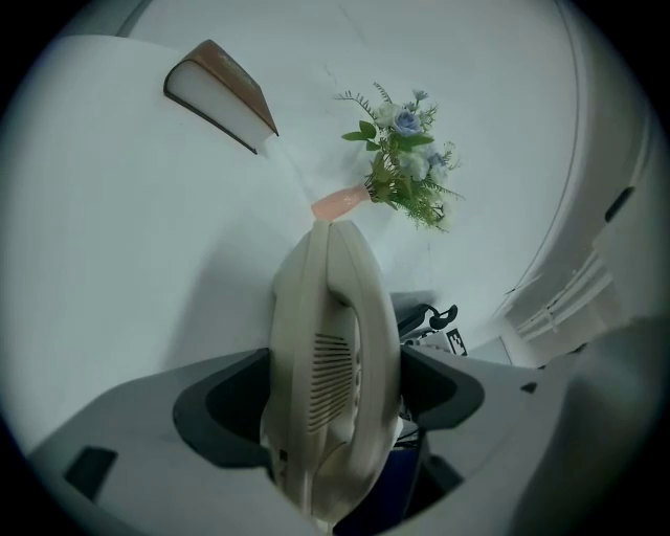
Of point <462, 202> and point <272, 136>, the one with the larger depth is point <462, 202>.
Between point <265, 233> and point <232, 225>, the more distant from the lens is point <265, 233>.
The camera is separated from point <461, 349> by 0.20 m.
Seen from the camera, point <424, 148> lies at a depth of 0.21 m.
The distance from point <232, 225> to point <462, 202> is 0.70 m.
